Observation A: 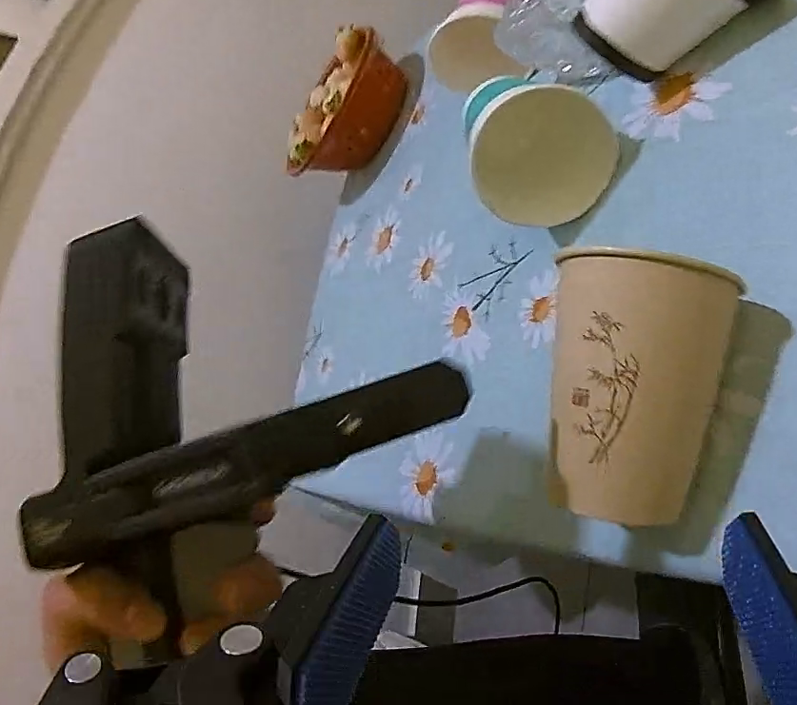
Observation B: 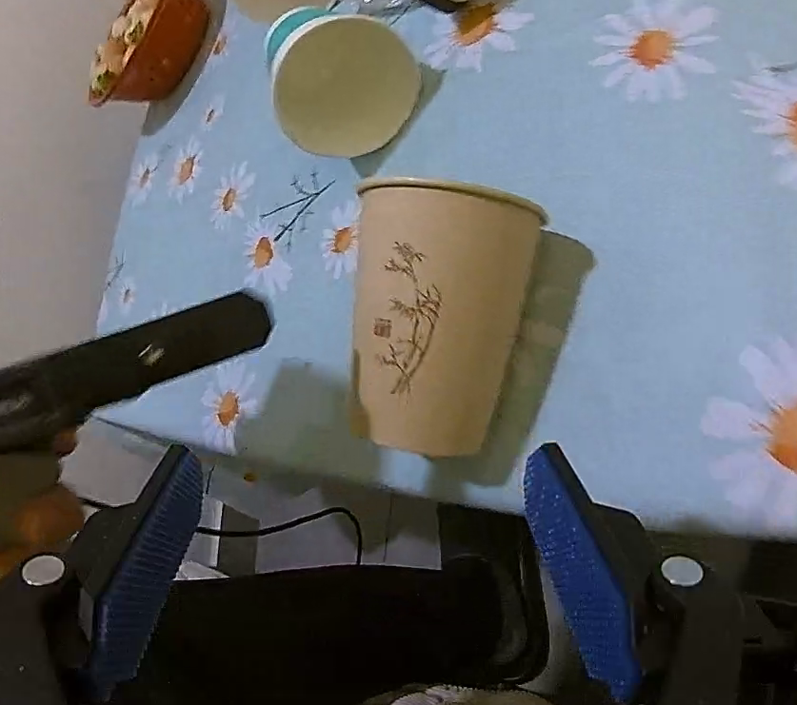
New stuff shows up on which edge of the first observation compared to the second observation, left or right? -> left
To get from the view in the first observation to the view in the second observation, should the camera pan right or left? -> right
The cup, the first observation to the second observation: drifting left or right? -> left
